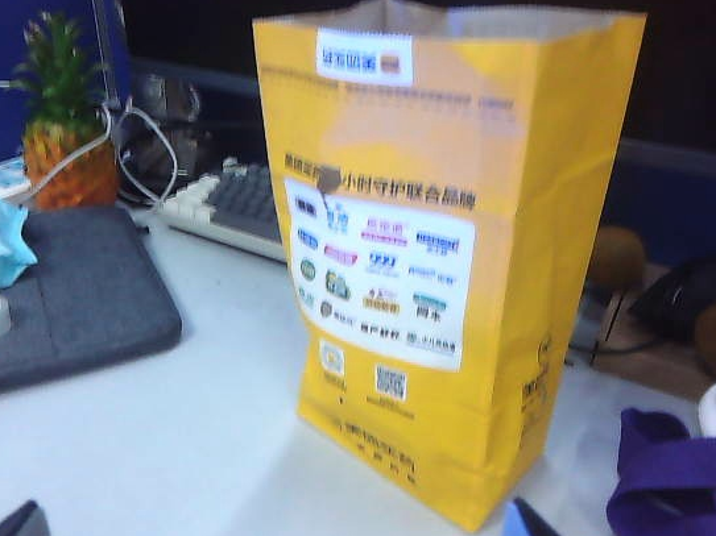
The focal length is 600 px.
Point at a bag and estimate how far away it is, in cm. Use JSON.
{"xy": [441, 140], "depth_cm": 26.0}
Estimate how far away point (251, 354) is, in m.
0.51
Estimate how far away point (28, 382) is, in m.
0.46
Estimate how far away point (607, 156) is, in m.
0.31
